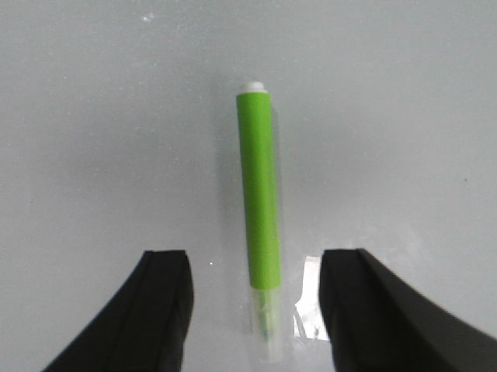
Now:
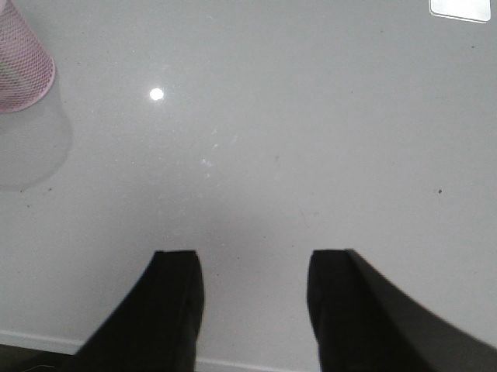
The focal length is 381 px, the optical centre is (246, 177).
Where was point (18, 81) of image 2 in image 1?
out of view
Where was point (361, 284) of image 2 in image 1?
on the gripper
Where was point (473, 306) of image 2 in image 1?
out of view
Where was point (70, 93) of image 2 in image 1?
out of view
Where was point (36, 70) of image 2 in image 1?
out of view
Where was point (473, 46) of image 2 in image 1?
out of view
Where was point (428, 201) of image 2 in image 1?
out of view
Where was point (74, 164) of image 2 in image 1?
out of view
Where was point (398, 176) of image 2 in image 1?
out of view
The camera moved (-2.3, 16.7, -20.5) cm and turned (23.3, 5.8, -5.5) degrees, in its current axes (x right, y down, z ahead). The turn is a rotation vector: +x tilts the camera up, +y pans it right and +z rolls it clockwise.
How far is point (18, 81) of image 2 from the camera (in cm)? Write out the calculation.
In image 1: out of view, so can't triangulate
Estimated depth ≈ 33.0 cm
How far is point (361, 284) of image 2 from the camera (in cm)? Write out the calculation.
In image 1: it moves with the camera, so can't triangulate
Estimated depth ≈ 9.2 cm
